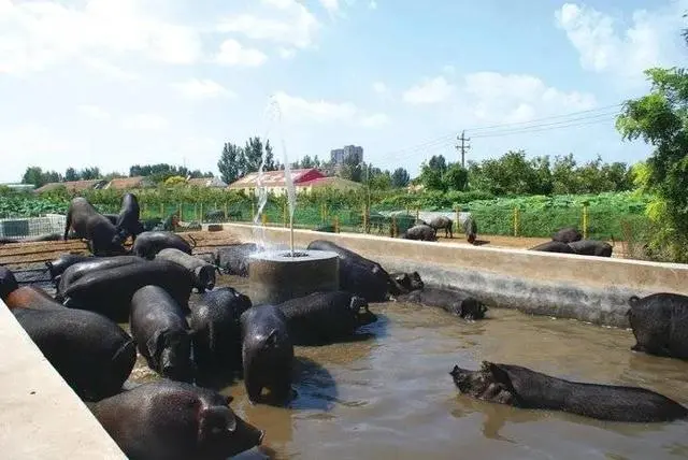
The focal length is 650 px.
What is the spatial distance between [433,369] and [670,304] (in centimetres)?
342

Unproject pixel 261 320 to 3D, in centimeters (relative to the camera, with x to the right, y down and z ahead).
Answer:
(-97, 107, 761)

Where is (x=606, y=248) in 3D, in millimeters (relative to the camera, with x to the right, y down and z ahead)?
(6661, 477, 16406)

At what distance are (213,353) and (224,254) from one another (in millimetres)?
9421

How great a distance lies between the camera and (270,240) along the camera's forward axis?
20.0m

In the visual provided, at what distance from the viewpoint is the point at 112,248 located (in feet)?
55.4

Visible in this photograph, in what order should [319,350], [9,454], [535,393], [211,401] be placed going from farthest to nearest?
[319,350], [535,393], [211,401], [9,454]

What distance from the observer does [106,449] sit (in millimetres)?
3162

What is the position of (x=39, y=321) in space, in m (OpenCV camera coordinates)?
(-3.19, 0.96, 6.78)

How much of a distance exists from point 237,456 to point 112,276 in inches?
248

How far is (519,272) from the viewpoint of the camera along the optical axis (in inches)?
485

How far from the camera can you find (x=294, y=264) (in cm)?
1095

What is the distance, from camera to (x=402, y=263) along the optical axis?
49.3ft

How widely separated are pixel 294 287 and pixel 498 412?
502 centimetres

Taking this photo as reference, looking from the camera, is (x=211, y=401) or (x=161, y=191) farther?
(x=161, y=191)

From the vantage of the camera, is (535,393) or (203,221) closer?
(535,393)

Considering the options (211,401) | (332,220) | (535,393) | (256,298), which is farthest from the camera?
(332,220)

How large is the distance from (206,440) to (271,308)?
3545 mm

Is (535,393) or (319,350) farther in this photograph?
(319,350)

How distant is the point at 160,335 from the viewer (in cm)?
702

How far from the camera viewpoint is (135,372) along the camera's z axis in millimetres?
7980

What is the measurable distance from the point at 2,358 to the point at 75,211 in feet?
47.5

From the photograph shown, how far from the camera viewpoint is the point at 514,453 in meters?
5.69
